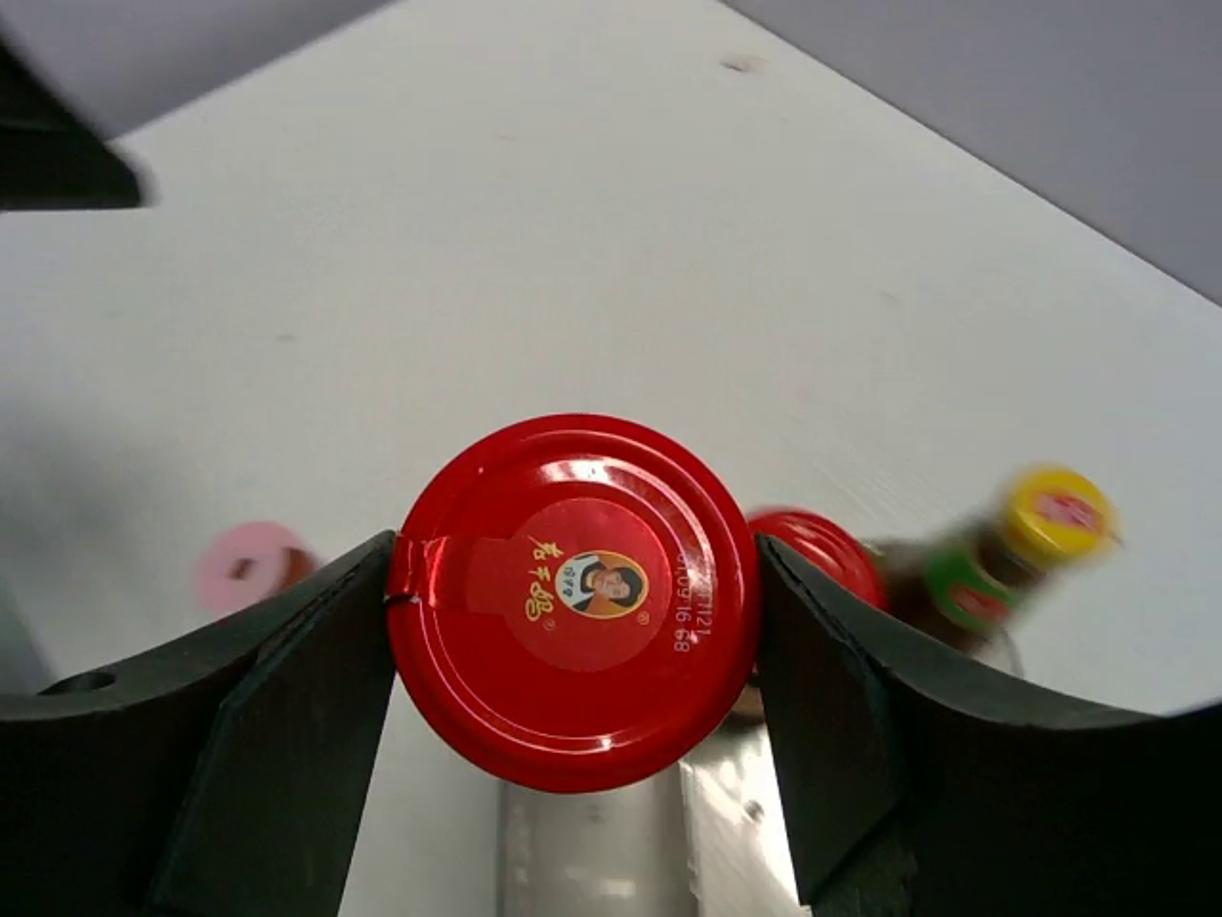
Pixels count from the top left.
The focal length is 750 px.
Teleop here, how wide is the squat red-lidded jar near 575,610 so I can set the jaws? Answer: about 6.2 cm
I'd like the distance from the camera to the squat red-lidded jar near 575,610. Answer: about 12.5 cm
